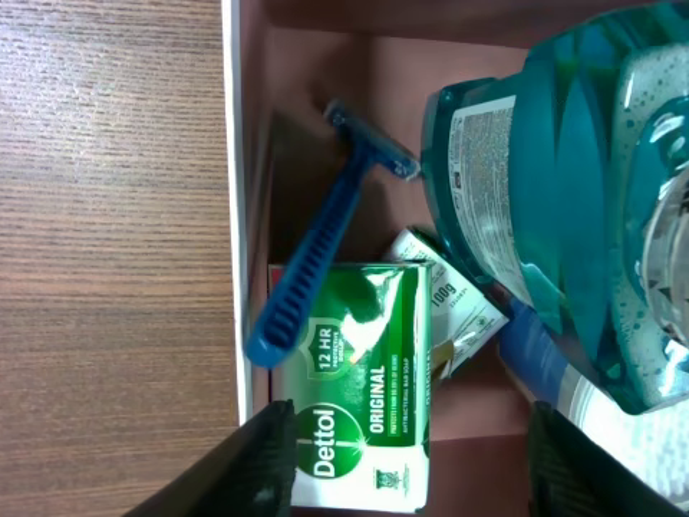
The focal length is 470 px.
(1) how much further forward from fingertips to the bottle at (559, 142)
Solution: To be level with the bottle at (559, 142), the gripper must still advance 0.013 metres.
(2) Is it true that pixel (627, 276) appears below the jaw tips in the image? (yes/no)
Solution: No.
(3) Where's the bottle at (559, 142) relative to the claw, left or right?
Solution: The lateral correction needed for the bottle at (559, 142) is to the right.
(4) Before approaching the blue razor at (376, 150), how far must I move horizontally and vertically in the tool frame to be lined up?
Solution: Aligning the claw with the blue razor at (376, 150) in gripper coordinates takes 0.015 metres to the left and 0.028 metres up.
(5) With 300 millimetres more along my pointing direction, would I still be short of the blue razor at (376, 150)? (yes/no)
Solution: no
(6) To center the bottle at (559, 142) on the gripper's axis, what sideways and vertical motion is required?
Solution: In the end effector's frame, pointing the fingers straight at the bottle at (559, 142) calls for a shift of 0.027 metres to the right and 0.054 metres up.
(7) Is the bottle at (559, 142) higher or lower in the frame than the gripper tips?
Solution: In the frame, the bottle at (559, 142) appears higher than the gripper tips.
